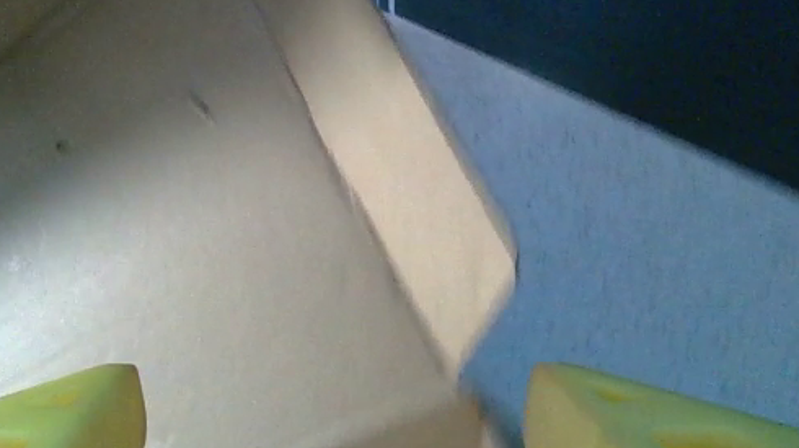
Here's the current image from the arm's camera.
**What is the projected distance from the fingertips to the cardboard @ x=170, y=160 along the approach direction?**
roughly 11.2 cm

**What's the sideways correction so the jaws line up with the cardboard @ x=170, y=160?**
left by 5.0 cm

